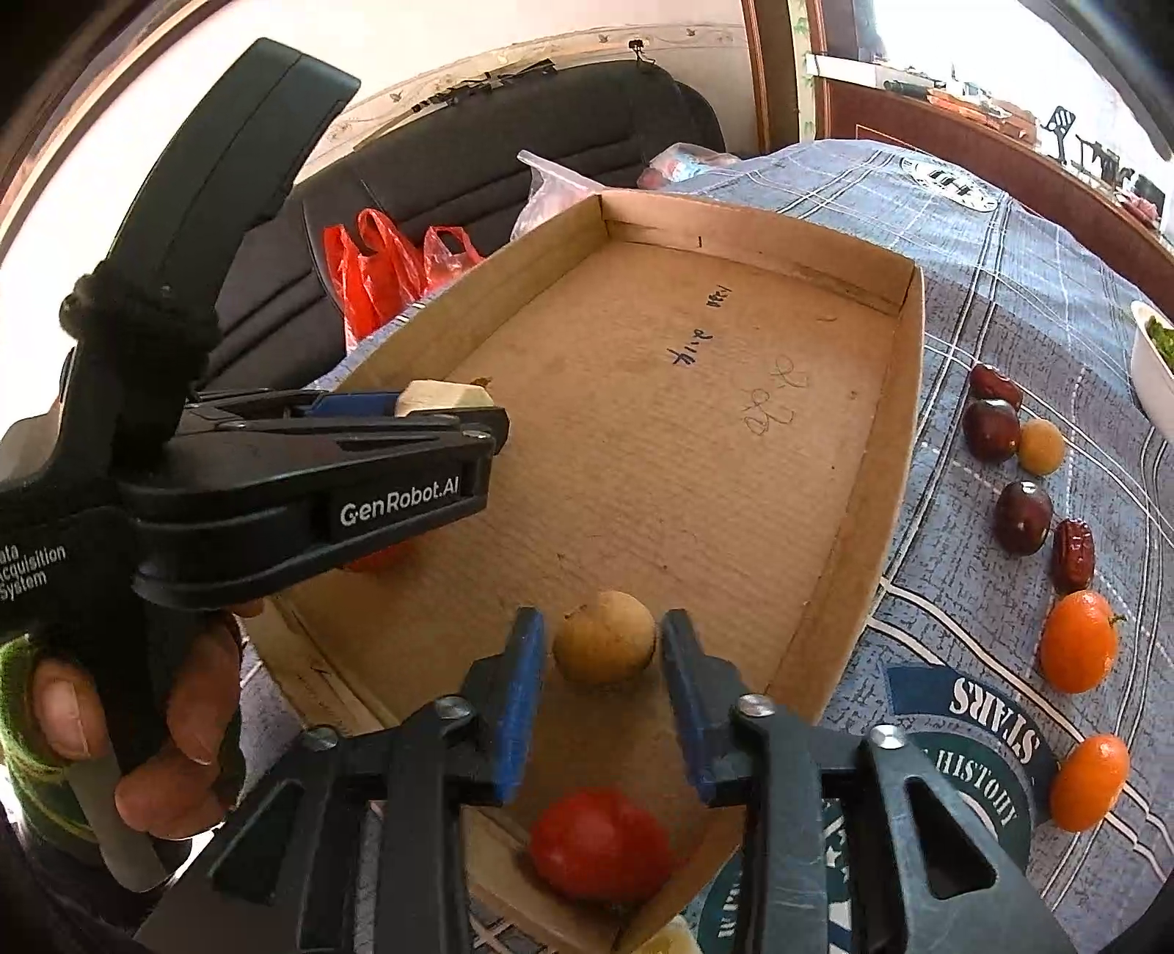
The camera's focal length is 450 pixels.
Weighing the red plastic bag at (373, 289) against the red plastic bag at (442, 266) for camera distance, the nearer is the red plastic bag at (442, 266).
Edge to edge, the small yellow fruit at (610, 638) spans 1.1 inches.
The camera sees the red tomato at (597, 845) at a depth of 3.2 inches.
